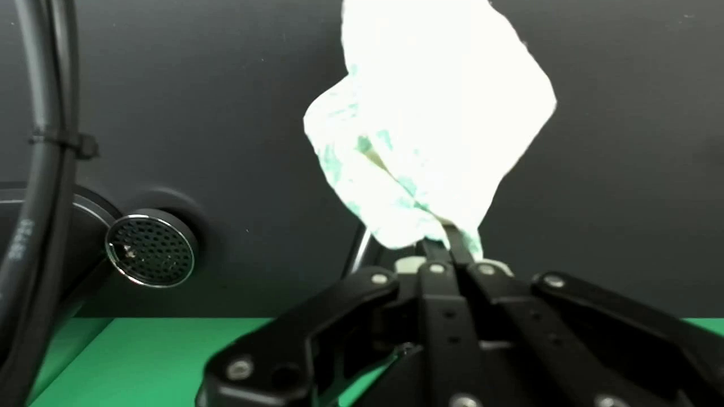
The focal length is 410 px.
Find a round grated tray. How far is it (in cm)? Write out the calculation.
Pixel: (153, 248)
Endpoints: (106, 236), (195, 258)
Span in the image = √((195 - 106)² + (258 - 236)²) = 92 px
Real span ≈ 8.9 cm
Depth = focal length · real span / span in the image = 410 · 8.9 / 92 = 39.7 cm
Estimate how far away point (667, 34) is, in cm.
35.1
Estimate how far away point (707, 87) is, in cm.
37.0
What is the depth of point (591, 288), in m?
0.119
